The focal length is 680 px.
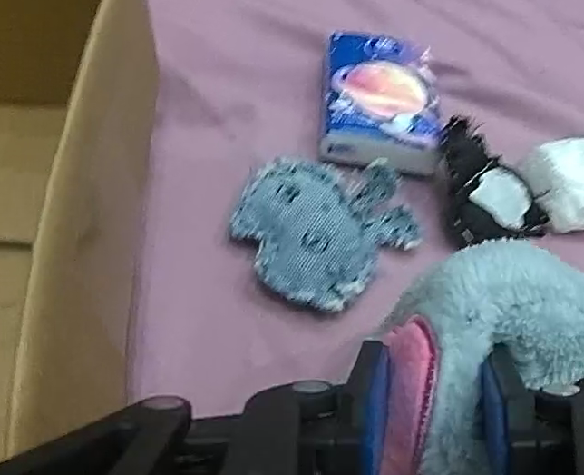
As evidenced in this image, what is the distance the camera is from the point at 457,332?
132mm

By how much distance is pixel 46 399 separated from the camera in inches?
5.59

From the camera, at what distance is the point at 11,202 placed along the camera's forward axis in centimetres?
24.9

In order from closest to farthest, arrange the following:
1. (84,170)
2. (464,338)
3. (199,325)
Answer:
(464,338) → (84,170) → (199,325)

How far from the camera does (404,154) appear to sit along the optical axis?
0.27 metres

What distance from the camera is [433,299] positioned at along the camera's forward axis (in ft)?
0.46

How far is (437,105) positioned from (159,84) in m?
0.12

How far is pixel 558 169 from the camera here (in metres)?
0.28

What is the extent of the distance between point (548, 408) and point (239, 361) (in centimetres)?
14.9

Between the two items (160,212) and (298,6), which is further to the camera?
(298,6)

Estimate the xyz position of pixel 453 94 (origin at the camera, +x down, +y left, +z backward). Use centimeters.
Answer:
(-7.0, -7.8, -31.7)

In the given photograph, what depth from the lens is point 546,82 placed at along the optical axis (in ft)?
1.12

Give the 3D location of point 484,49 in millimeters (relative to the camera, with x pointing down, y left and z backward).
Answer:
(-101, -102, -341)

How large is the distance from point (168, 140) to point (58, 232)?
0.13 metres

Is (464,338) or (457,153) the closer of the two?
(464,338)

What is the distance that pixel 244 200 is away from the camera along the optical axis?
26.0cm

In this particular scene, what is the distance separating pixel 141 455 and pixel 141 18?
0.579ft
